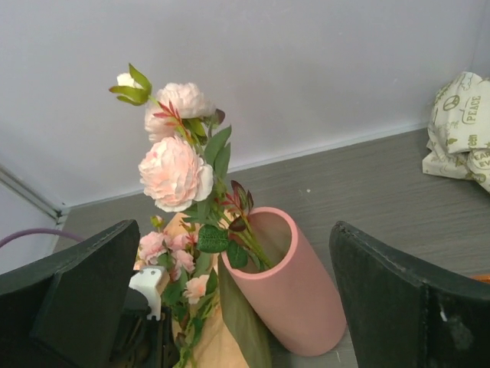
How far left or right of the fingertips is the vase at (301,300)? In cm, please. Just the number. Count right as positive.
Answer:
7.5
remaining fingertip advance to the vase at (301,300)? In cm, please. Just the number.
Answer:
6.1
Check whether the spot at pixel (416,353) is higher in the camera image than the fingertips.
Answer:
no
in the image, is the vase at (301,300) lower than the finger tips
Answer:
yes
